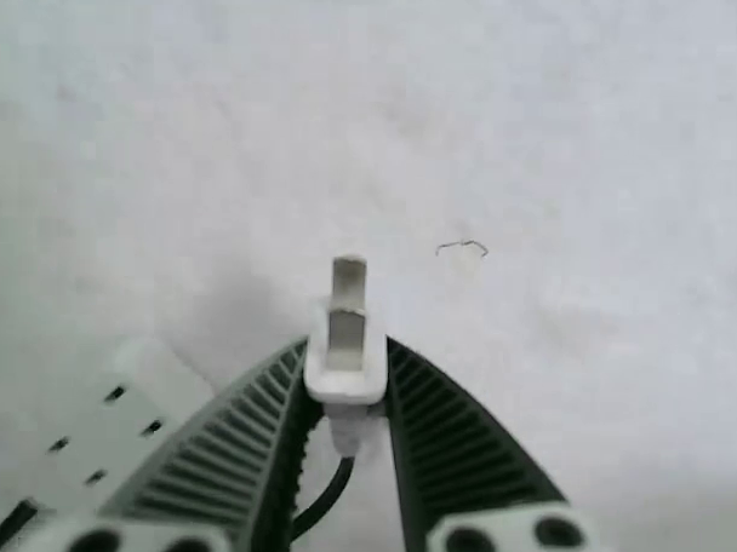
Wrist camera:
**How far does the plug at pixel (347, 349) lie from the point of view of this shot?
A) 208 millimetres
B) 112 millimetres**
B

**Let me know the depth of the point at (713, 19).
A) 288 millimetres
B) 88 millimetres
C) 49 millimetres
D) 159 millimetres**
D

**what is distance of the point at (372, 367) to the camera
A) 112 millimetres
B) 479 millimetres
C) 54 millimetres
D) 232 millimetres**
A

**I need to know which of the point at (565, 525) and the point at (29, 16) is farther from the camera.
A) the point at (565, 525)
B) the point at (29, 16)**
B

